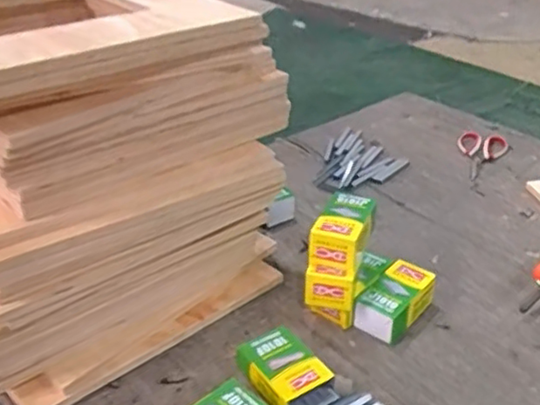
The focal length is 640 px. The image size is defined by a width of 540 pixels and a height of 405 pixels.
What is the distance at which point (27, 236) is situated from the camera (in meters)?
0.698

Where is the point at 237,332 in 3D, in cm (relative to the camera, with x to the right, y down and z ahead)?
(-4.5, 18.1, 89.6)

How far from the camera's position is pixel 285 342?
0.833 meters

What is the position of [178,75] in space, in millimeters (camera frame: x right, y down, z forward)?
(-110, -153, 771)

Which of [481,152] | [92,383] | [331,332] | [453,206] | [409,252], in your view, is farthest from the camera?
[481,152]

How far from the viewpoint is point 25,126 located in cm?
64.2

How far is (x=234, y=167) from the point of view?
85.6 centimetres

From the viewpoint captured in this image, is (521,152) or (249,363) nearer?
(249,363)

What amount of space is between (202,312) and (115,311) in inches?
5.32

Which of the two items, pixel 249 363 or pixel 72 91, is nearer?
pixel 72 91

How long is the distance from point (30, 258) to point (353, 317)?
0.438m

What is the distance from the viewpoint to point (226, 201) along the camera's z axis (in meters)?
0.847

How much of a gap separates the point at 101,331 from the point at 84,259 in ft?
0.426

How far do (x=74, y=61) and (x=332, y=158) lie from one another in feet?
2.410

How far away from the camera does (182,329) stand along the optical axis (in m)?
0.885

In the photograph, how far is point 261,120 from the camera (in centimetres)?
89.6

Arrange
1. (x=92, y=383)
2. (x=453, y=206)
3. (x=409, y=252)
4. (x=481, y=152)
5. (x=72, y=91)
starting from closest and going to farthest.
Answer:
(x=72, y=91) → (x=92, y=383) → (x=409, y=252) → (x=453, y=206) → (x=481, y=152)

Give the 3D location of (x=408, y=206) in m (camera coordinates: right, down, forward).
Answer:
(0.258, 0.007, 1.183)

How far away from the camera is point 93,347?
809 mm

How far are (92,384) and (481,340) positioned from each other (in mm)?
520

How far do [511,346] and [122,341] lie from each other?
20.64 inches

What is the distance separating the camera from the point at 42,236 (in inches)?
27.73

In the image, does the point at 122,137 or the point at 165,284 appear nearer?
the point at 122,137
